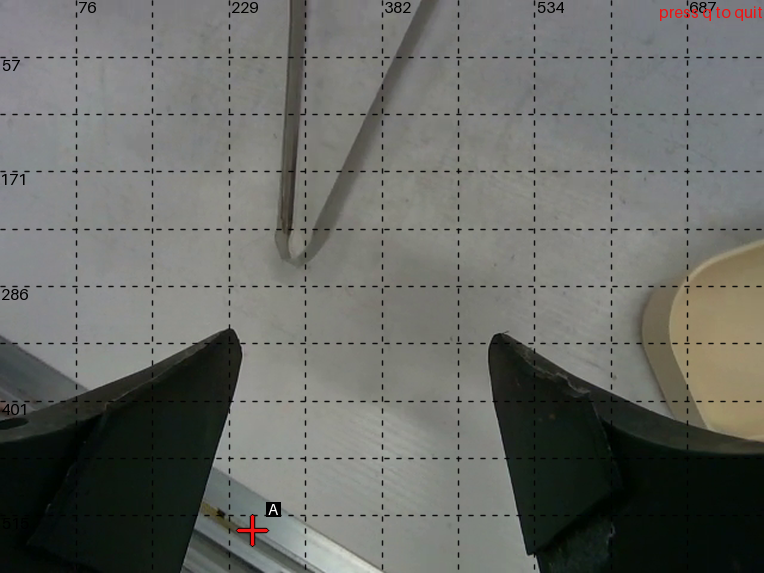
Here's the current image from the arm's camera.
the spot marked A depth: 278 millimeters
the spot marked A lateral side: left
